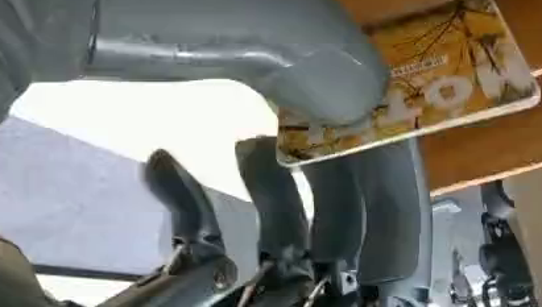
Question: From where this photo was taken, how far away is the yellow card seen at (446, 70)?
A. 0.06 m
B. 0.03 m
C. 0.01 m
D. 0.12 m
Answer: D

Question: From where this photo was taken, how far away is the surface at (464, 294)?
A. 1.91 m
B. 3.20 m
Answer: A

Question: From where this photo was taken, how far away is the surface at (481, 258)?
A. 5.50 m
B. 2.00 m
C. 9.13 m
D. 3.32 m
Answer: B

